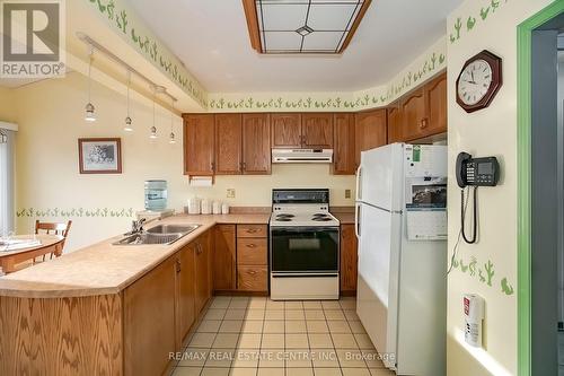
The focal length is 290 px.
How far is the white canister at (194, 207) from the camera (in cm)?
375.2
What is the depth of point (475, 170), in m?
1.54
